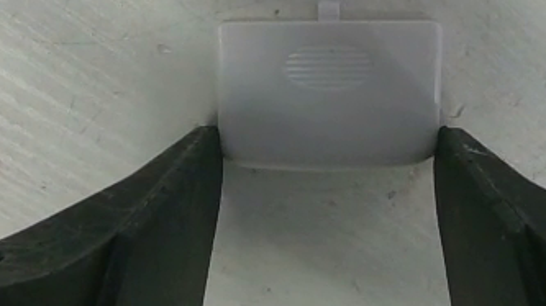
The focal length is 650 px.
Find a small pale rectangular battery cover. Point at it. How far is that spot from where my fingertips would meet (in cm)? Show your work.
Where the fingertips would meet: at (325, 141), depth ≈ 14.9 cm
Small pale rectangular battery cover: at (328, 94), depth ≈ 14.0 cm
Ahead = object depth - fingertip depth = 14.0 - 14.9 = -0.9 cm
Right of the fingertips ≈ 0.1 cm
Down from the fingertips ≈ -1.1 cm
Straight-line distance = √(ahead² + right² + down²) = √((-0.9)² + 0.1² + (-1.1)²) = 1.4 cm
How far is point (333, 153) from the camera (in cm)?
14.4
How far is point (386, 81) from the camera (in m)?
0.140
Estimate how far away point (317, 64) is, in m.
0.139
